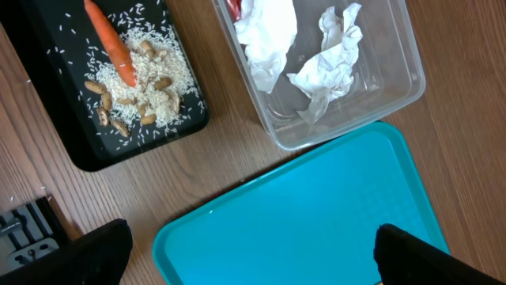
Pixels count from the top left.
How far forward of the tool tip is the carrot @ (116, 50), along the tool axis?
26.8 centimetres
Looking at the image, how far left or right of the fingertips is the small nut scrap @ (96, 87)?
left by 21.3 centimetres
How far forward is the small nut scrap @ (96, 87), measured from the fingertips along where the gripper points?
26.9 centimetres
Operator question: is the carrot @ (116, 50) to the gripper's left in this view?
yes
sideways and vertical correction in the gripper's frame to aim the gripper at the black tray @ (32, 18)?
left by 28.6 centimetres; up by 7.2 centimetres
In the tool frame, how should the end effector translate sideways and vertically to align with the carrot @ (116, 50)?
left by 17.3 centimetres; up by 3.6 centimetres
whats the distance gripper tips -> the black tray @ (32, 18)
41.7 centimetres
